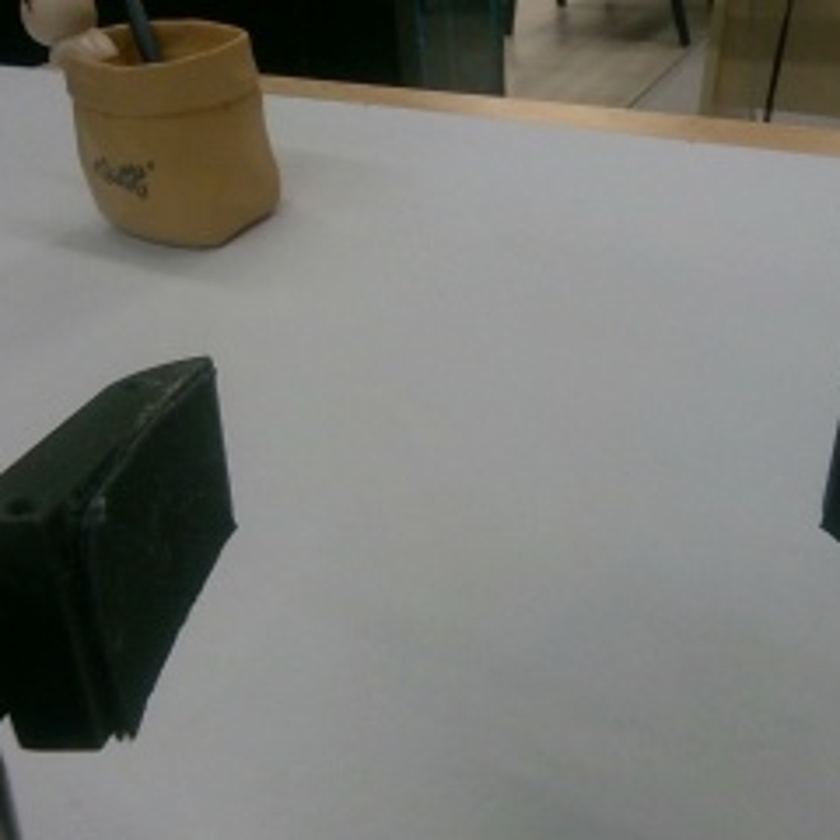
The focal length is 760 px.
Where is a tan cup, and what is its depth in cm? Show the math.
Location: (169, 113)
Endpoints: (157, 64), (196, 246)
Apparent span = √((196 − 157)² + (246 − 64)²) = 186 px
Physical span ≈ 7.2 cm
Distance = focal length × physical span ÷ apparent span = 760 × 7.2 ÷ 186 = 29.4 cm
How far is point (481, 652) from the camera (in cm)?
17.0
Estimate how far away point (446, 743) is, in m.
0.15
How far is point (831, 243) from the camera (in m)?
0.31
